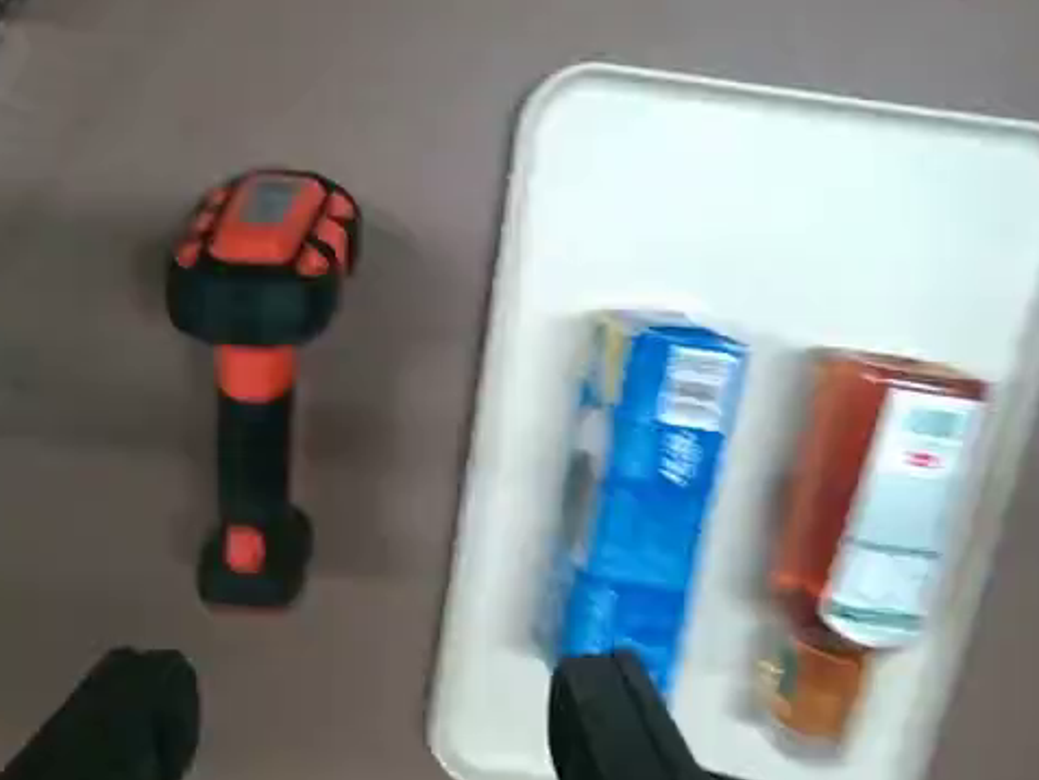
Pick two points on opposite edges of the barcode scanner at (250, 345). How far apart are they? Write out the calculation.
True size ≈ 19.6 cm
Opposite edges: (209, 602), (278, 170)
Size in pixels = sqrt((278 - 209)^2 + (602 - 170)^2) = 437 px
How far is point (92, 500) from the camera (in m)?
0.436
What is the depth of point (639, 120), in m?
0.386
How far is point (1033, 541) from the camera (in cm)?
42.9
